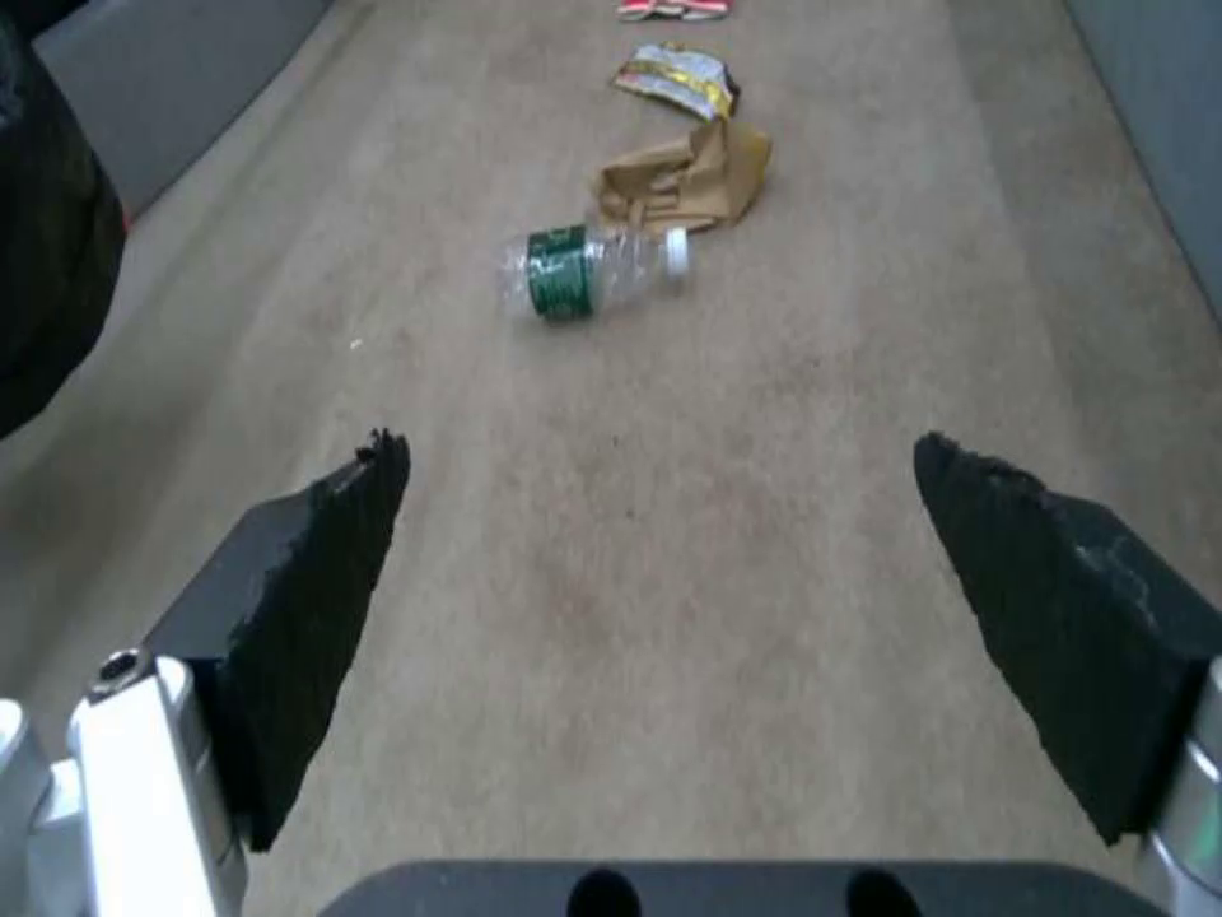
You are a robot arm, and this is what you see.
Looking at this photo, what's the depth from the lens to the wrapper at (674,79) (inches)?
~30 in
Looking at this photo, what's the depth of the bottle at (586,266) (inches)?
~22 in
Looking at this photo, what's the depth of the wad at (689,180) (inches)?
~24 in
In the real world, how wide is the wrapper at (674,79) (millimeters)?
~67 mm
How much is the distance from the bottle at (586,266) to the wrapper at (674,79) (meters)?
~0.32 m
